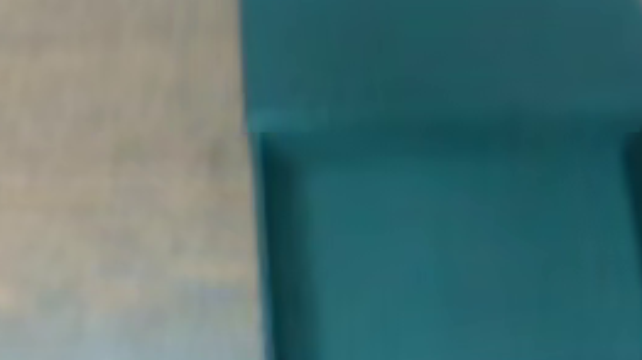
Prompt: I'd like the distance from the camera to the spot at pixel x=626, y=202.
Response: 43.6 centimeters

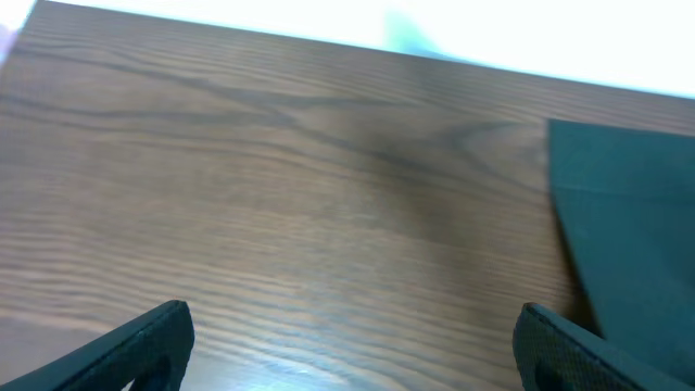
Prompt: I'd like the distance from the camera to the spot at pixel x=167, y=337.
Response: 8.6 centimeters

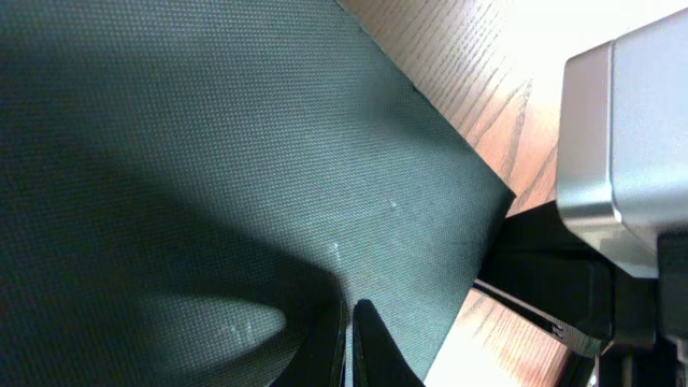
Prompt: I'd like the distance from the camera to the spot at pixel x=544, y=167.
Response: 27.0 centimeters

